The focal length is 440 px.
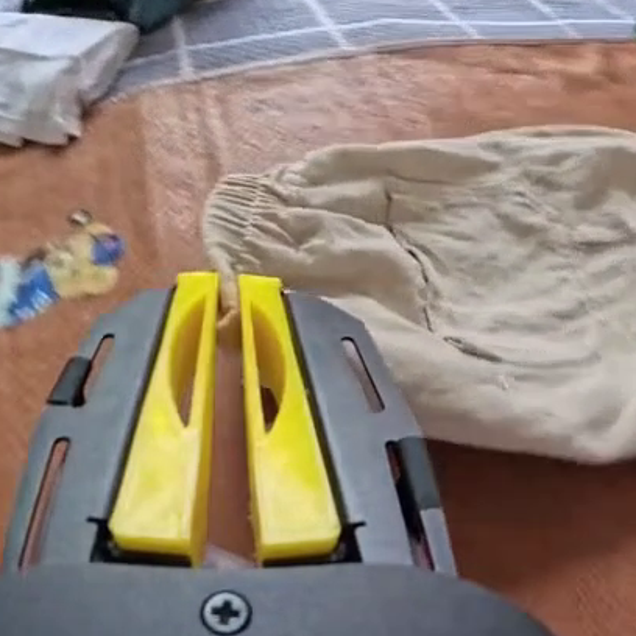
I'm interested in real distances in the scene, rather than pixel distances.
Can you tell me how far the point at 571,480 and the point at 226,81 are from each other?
1.733ft

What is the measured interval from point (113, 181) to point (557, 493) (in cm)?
46.6

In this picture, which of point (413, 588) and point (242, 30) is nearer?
point (413, 588)

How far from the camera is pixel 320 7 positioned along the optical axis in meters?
0.587

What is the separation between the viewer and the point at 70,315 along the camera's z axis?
0.320 meters

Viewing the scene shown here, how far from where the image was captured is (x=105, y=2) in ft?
1.720

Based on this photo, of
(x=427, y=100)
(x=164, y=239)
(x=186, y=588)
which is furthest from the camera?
(x=427, y=100)

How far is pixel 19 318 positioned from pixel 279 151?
0.295 meters

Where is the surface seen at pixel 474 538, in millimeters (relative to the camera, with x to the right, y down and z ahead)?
(102, 138, 253)

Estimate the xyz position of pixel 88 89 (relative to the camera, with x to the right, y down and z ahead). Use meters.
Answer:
(-0.272, -0.277, 0.433)

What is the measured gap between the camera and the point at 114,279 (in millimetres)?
338

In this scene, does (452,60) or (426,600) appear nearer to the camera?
(426,600)

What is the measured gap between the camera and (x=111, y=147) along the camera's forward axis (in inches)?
16.39

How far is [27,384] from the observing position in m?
0.287

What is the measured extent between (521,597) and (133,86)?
2.080ft

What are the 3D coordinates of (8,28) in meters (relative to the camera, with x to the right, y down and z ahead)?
(-0.430, -0.415, 0.431)

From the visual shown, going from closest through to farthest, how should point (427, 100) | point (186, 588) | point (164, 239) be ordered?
point (186, 588) < point (164, 239) < point (427, 100)

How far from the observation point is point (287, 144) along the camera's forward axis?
0.423 metres

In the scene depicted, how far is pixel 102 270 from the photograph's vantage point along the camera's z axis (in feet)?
1.126

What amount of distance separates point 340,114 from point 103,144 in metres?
0.267

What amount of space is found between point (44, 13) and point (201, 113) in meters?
0.513

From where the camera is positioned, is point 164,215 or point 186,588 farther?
point 164,215

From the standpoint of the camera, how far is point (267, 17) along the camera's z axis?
0.561 metres
